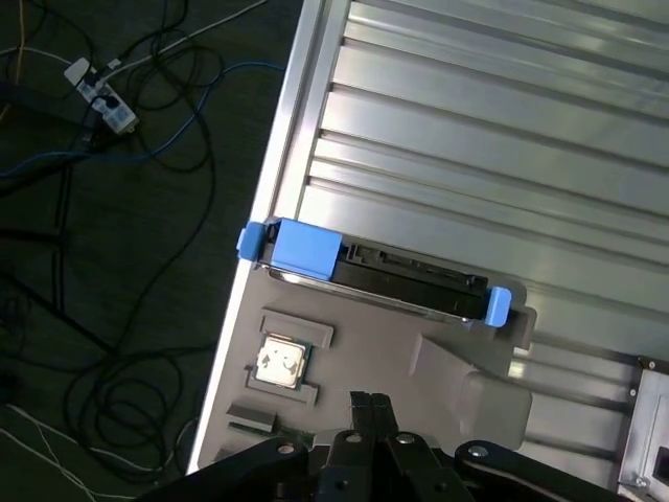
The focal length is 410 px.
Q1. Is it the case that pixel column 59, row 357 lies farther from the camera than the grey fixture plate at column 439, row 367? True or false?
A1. True

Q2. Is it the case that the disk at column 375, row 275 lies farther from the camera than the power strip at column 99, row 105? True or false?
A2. False

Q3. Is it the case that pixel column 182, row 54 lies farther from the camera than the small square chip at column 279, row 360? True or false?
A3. True

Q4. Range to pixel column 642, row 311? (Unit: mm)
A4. 333 mm

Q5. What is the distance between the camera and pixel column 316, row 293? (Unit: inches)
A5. 12.6 in

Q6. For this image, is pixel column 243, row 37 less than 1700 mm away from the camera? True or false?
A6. True

